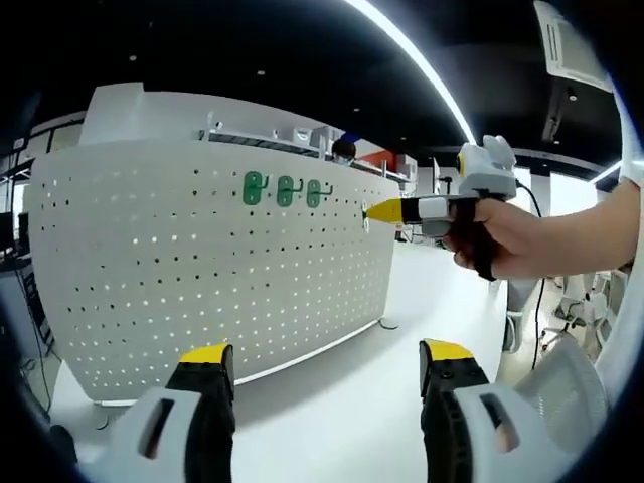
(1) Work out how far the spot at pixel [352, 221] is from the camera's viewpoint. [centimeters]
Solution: 40.3
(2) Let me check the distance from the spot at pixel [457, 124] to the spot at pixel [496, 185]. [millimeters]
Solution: 4252
